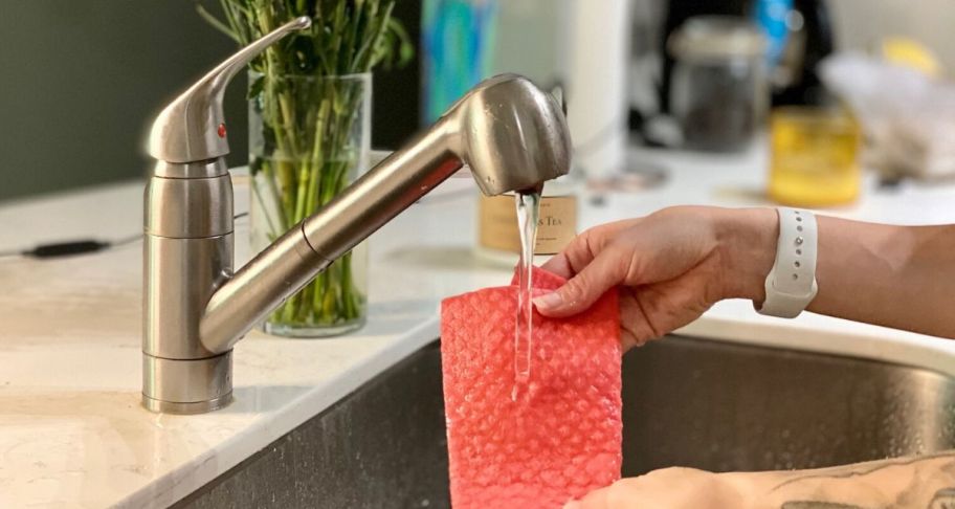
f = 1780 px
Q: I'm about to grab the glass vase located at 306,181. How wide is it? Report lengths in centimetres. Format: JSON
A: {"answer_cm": 7.5}
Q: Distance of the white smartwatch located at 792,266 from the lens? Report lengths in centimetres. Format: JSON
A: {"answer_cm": 110.9}
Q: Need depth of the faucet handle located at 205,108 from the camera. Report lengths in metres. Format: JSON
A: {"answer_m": 0.968}
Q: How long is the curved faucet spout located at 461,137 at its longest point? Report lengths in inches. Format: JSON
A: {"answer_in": 8.7}
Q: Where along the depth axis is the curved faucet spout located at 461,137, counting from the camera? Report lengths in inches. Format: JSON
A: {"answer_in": 36.1}
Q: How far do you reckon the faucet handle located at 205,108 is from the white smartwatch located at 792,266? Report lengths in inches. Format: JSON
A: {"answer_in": 15.0}
